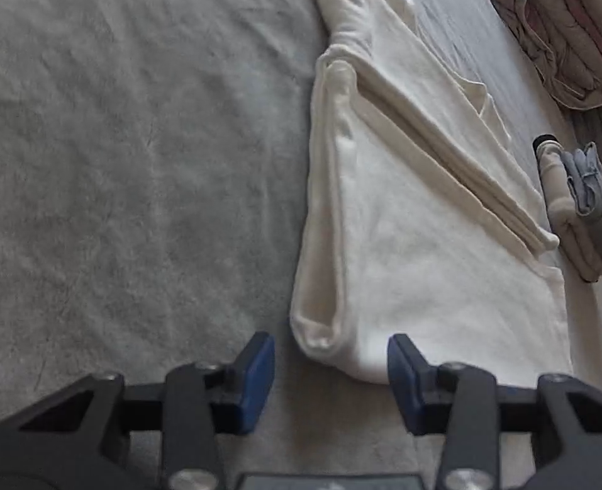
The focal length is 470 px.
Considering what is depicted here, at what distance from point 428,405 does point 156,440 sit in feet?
0.24

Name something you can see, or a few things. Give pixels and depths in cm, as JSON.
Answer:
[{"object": "bed", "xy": [83, 104], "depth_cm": 13.5}]

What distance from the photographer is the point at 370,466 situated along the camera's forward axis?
0.584 feet

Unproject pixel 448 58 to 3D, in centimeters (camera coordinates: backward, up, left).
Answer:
(-46.8, 20.3, -16.0)

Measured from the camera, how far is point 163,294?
140 mm

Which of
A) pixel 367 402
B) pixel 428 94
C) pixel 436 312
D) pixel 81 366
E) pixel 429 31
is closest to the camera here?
pixel 81 366

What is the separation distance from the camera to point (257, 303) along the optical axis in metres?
0.17

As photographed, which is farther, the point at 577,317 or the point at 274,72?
the point at 577,317

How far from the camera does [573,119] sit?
1.17 metres

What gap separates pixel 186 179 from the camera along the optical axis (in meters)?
0.16

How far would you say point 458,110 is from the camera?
382 millimetres

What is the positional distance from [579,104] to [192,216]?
128.4 centimetres

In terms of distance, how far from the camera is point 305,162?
0.698 feet

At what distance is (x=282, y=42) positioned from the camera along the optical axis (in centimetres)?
23.0

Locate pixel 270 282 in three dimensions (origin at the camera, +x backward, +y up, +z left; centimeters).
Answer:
(-17.5, -1.4, 1.2)

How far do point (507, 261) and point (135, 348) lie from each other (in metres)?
0.33

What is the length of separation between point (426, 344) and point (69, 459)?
204 millimetres

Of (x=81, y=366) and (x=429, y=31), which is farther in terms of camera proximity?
(x=429, y=31)
